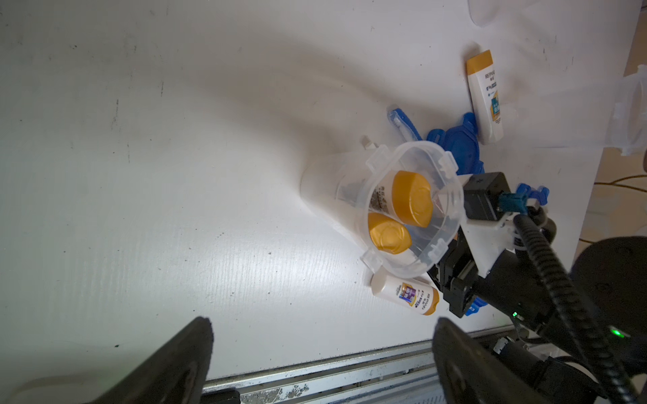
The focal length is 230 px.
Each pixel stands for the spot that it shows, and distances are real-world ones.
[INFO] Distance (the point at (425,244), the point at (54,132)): 0.29m
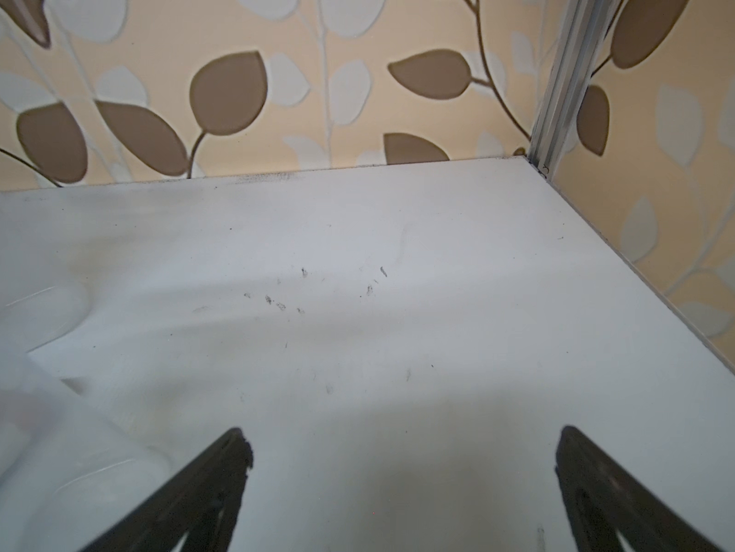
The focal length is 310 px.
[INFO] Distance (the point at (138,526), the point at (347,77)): 0.43m
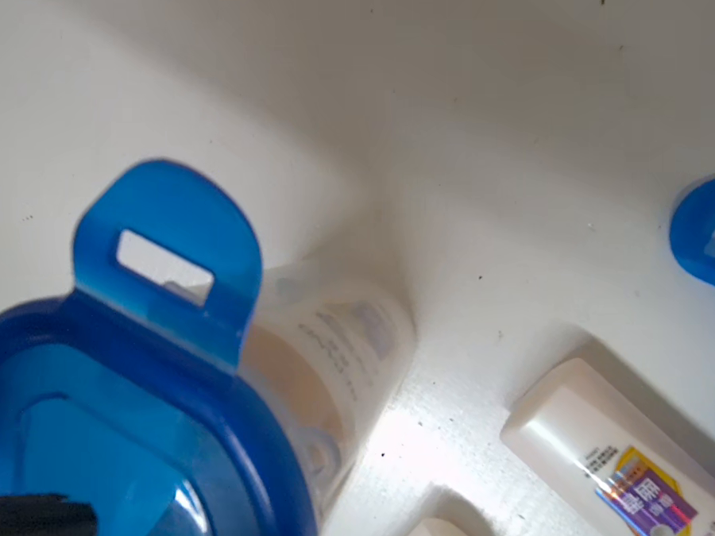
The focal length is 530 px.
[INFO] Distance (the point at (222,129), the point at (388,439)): 0.14m
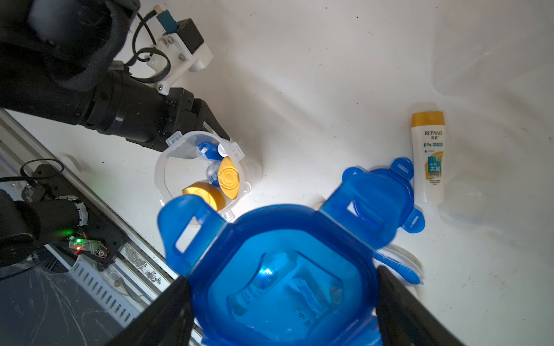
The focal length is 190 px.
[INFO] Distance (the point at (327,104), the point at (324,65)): 0.06m
